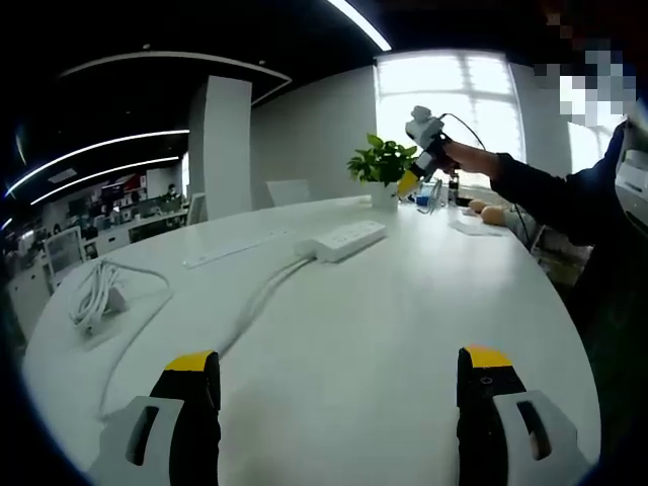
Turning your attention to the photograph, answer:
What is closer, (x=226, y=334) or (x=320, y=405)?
(x=320, y=405)

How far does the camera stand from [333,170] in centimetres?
252.3

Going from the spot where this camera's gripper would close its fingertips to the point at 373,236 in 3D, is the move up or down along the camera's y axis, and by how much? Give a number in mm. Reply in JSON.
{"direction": "up", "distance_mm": 84}

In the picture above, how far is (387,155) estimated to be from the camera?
905 mm

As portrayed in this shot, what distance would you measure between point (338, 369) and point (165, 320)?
0.185 meters

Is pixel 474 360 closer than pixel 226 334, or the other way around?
pixel 474 360

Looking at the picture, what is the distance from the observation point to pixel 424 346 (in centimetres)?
14.9

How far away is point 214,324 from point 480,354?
21.1 cm

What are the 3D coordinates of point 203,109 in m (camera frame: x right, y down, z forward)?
(-1.817, -2.020, 2.079)

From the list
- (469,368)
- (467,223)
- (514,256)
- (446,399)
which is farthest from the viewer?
(467,223)

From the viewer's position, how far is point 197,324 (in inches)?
6.77

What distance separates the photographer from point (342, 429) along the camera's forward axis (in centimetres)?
8.8

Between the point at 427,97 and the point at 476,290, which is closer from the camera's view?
the point at 476,290

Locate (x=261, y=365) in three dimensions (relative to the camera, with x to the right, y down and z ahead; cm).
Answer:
(-5.2, 8.1, 13.5)

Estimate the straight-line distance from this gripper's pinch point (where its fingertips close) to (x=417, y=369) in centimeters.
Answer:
7.1

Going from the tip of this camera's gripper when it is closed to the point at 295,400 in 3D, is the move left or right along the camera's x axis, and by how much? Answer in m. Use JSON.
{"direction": "left", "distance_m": 0.020}

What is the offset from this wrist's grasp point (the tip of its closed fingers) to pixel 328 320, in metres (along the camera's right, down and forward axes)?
(-0.001, 0.011, 0.067)

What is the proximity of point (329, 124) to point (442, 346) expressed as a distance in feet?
9.172

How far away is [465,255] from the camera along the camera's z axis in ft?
1.120

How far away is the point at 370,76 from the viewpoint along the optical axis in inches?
74.43

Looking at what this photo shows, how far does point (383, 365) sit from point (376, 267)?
18.1cm

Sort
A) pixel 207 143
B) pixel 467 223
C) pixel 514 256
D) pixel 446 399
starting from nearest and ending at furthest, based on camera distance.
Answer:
pixel 446 399, pixel 514 256, pixel 467 223, pixel 207 143

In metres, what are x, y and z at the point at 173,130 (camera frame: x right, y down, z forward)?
(-3.252, -2.532, 2.911)

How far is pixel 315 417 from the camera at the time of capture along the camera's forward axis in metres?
0.097

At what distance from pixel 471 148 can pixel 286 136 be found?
296.5 cm

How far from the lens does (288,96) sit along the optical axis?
248.5cm

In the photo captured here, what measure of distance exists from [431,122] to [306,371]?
46.2 cm
